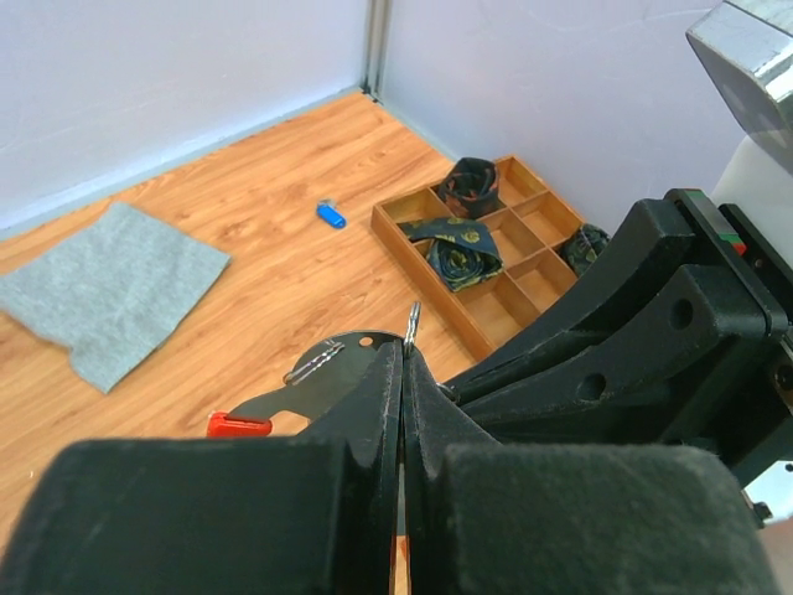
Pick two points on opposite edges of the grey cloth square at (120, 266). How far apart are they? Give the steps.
True span ~ 19.0 cm
Endpoints: (56, 341), (159, 221)
Span in pixels = sqrt((159 - 56)**2 + (341 - 221)**2) = 158 px
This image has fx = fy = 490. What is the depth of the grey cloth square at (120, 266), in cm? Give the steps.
Depth = focal length * true span / span in pixels = 490 * 19.0 / 158 = 58.9 cm
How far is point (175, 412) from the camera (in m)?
0.505
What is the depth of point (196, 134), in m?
0.723
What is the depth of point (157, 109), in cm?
65.4
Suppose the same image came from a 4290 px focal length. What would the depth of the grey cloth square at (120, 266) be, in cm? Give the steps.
Depth = focal length * true span / span in pixels = 4290 * 19.0 / 158 = 515.9 cm
